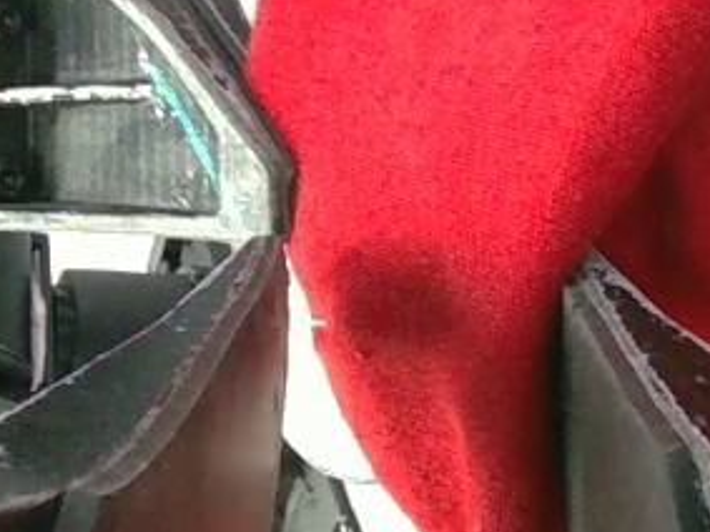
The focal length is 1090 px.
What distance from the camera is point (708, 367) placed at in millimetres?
97

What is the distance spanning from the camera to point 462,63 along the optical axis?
141mm

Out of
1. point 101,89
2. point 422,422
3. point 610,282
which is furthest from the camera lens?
point 101,89

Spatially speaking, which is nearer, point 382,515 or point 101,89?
point 101,89

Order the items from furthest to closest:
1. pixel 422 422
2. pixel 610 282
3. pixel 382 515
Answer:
pixel 382 515 > pixel 422 422 > pixel 610 282

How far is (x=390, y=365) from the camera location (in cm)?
14.5

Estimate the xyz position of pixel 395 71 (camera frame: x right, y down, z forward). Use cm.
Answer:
(0.6, -2.7, 15.0)

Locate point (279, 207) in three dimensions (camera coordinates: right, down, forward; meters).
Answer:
(-0.011, -0.009, 0.162)

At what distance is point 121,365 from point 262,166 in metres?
0.065

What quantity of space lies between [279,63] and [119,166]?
3.8cm

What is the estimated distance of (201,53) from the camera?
17.2 centimetres

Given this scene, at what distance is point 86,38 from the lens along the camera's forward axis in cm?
19.4

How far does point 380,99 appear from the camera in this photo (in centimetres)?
15.1

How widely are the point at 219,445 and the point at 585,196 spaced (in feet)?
0.187

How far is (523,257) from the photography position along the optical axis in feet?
0.430

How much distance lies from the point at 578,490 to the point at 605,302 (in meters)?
0.019

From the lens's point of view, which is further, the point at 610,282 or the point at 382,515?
the point at 382,515

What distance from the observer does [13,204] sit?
0.675 feet

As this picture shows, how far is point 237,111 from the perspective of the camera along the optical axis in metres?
0.166

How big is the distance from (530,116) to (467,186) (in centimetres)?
1.2

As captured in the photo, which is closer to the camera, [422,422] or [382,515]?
[422,422]

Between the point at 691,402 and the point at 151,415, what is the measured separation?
0.142 feet

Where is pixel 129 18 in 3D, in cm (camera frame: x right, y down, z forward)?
(-3.8, -4.2, 18.3)
